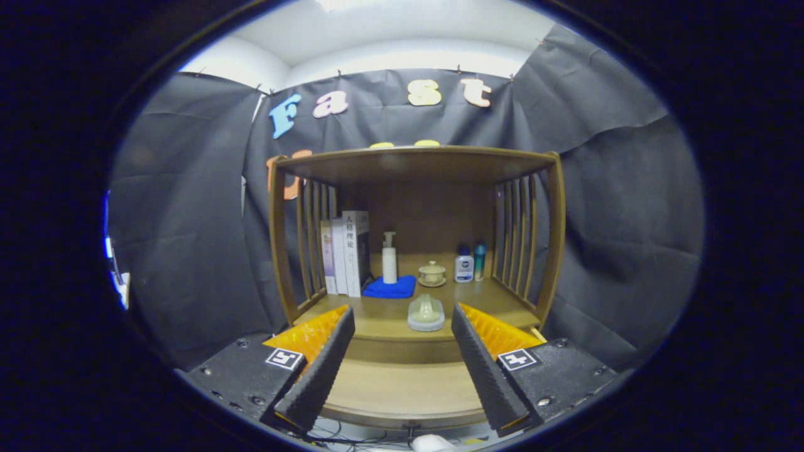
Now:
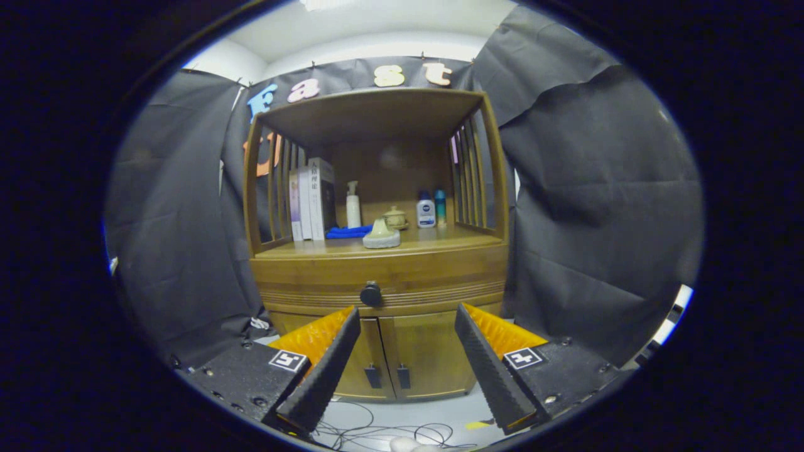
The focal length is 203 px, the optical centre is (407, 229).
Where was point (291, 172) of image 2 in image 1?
[322, 222]
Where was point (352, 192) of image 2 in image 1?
[388, 243]
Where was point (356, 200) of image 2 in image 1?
[393, 253]
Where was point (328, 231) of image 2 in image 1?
[364, 288]
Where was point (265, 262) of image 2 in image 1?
hidden
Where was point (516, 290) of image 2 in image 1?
hidden
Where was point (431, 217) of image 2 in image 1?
[469, 273]
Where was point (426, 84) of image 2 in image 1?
[464, 105]
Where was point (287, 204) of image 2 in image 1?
[320, 254]
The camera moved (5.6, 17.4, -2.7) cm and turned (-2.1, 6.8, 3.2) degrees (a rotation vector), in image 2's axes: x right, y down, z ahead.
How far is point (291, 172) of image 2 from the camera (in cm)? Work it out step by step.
Same point in image 1: (322, 222)
Lens distortion: too large to triangulate
Depth by eye ~ 51.1 cm
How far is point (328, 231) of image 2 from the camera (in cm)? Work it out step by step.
Same point in image 1: (364, 288)
Lens distortion: too large to triangulate
Depth by eye ~ 57.7 cm
